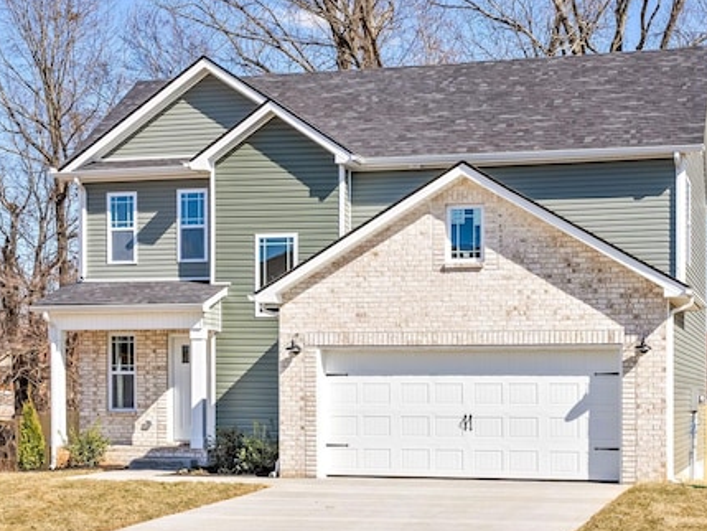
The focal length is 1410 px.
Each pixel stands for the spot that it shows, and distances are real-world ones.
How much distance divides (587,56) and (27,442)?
579 inches

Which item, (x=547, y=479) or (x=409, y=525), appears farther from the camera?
(x=547, y=479)

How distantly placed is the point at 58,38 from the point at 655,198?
72.0 feet

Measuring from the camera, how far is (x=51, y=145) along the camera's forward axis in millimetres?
42045

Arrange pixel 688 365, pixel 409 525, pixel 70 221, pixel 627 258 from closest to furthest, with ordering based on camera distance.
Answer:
pixel 409 525 → pixel 627 258 → pixel 688 365 → pixel 70 221

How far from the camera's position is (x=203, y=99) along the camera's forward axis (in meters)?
30.3

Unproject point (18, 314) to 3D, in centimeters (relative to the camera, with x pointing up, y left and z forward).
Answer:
(-146, 1006, 4231)

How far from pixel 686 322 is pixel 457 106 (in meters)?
6.55

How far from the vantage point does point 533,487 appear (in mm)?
23369

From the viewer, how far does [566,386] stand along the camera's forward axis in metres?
24.5

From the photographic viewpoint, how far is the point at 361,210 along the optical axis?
28.9m

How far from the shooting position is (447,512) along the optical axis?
1969 cm

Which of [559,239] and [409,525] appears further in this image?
[559,239]

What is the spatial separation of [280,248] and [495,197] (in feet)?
19.9

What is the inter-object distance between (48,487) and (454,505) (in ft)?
22.8

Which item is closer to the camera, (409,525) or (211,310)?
(409,525)

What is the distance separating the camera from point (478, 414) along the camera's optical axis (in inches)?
979

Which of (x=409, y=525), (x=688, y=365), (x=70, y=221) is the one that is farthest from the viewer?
(x=70, y=221)

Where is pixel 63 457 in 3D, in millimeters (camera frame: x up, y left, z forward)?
(-4042, 6107, 29646)

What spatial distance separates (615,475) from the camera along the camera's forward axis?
24.1m

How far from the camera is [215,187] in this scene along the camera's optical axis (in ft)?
96.3

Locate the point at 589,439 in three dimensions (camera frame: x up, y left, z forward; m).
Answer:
(-3.00, -4.07, 24.34)

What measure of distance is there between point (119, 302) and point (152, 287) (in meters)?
1.10
